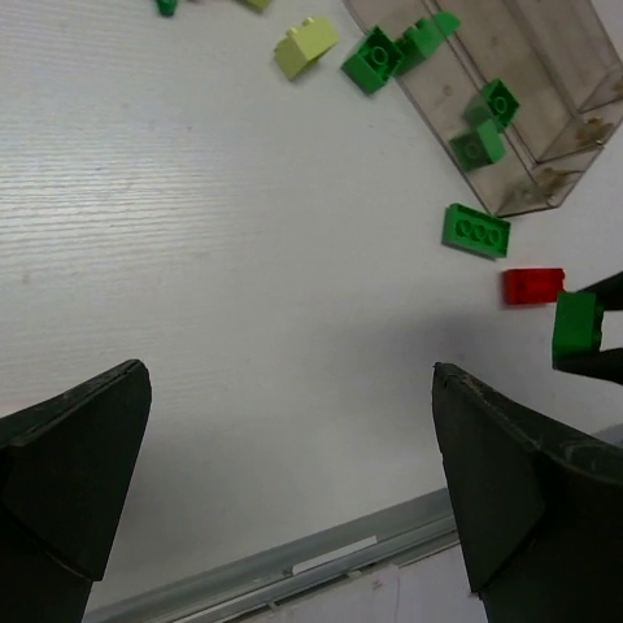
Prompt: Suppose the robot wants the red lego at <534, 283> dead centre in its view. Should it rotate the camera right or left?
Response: right

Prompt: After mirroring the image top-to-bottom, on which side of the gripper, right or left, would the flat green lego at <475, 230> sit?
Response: right

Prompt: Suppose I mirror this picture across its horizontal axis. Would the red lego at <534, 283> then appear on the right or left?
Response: right

